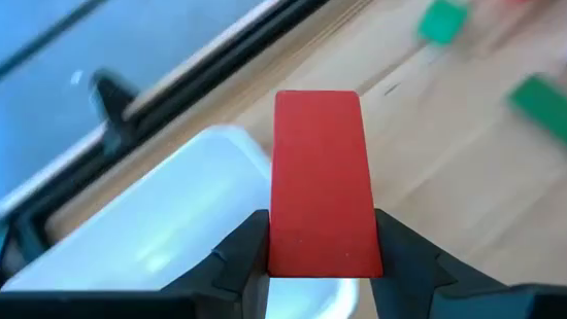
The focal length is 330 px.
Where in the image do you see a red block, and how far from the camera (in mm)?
(324,182), 97 mm

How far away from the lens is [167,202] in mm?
256

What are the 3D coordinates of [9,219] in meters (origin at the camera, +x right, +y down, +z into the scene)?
(-0.238, 0.053, 0.289)

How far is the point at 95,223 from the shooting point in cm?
21.2

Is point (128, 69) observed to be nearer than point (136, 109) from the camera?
No

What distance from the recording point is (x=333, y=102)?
0.112 m

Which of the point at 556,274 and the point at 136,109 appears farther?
the point at 136,109

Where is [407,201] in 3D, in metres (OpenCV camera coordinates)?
(0.098, 0.033, 0.261)

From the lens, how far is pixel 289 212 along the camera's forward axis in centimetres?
9.3

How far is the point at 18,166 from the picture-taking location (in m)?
1.366

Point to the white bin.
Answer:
[178,238]

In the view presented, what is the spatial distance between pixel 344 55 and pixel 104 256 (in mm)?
263

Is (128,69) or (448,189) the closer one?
(448,189)

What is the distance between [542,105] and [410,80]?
0.328ft

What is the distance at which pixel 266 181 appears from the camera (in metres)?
0.280

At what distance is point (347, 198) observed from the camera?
9.5 cm

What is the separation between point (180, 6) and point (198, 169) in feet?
4.779

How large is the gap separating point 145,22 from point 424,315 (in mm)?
1680

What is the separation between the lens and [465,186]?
0.845 ft
